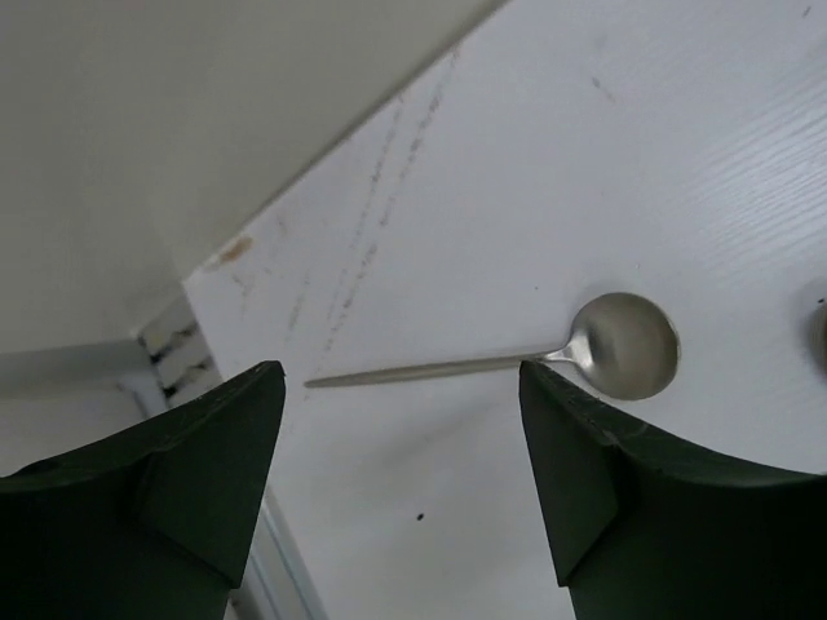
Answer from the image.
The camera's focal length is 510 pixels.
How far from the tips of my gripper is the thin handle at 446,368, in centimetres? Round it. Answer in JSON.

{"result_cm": 13}

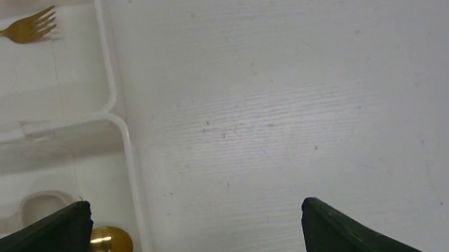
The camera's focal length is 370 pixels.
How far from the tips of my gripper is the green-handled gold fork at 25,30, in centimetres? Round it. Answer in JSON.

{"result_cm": 29}

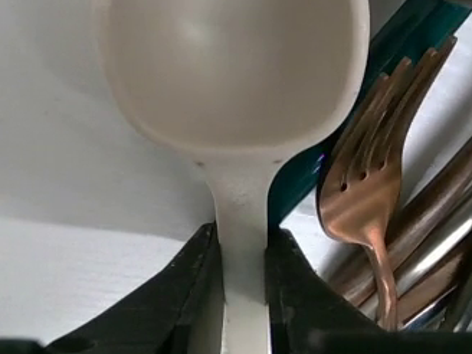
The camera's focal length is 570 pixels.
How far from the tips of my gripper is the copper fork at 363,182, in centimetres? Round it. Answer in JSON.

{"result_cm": 4}

